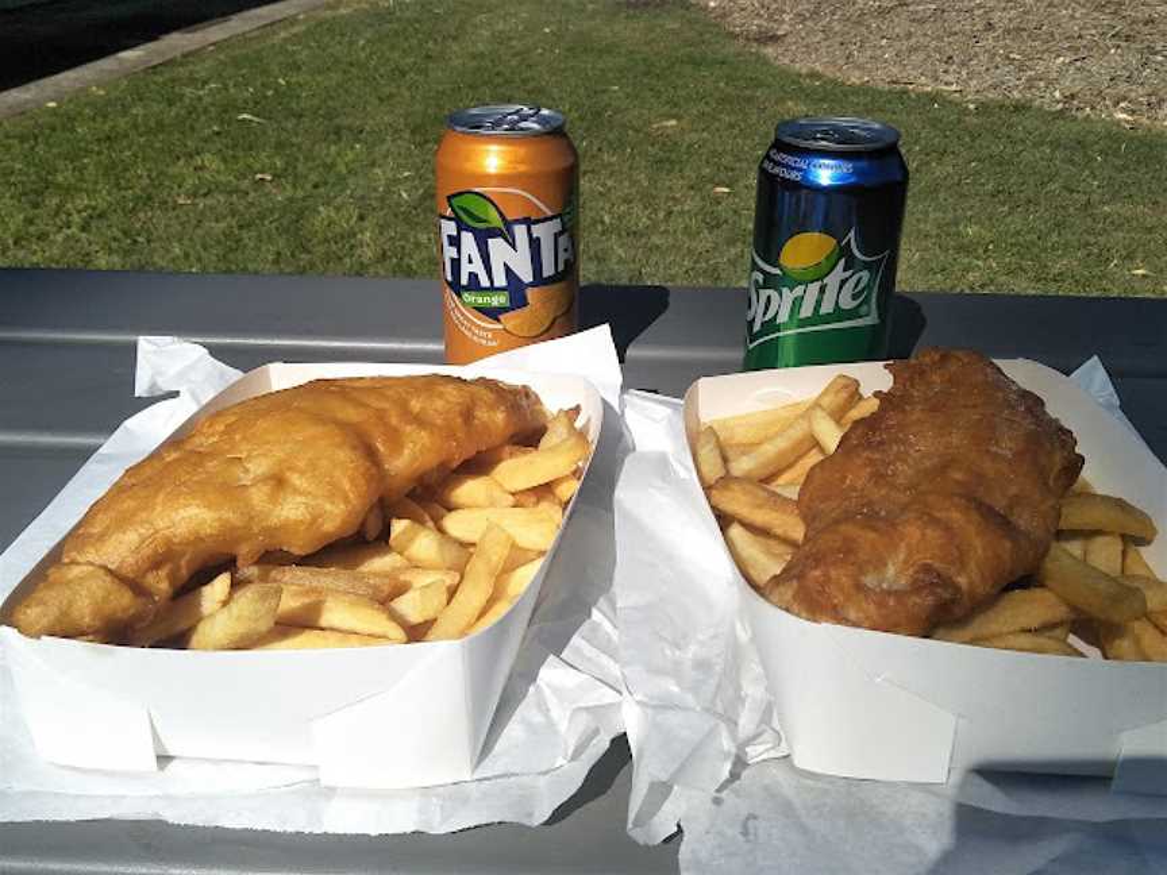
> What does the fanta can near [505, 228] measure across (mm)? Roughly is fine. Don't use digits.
Sixty-three millimetres.
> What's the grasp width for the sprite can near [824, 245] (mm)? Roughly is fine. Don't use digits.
Sixty-four millimetres.
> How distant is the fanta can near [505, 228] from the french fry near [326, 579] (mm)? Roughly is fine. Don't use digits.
Two hundred eight millimetres.
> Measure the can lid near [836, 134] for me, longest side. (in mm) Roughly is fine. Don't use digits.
Fifty-five millimetres.
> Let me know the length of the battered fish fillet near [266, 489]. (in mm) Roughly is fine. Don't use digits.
Two hundred nine millimetres.
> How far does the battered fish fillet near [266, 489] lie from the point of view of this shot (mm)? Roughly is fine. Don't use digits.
Six hundred sixty-five millimetres.
